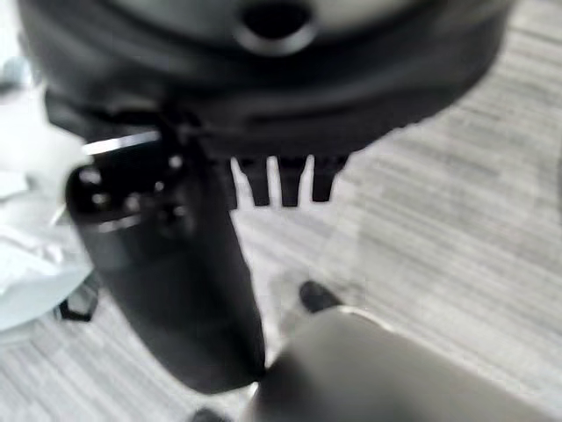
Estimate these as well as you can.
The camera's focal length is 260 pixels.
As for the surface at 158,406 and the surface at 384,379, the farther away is the surface at 158,406.
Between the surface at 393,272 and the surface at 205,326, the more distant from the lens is the surface at 393,272.
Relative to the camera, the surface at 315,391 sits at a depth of 83 mm.
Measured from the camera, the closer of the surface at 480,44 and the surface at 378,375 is the surface at 480,44.
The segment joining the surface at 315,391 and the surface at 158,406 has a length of 714 mm.
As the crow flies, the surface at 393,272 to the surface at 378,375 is 517 mm.
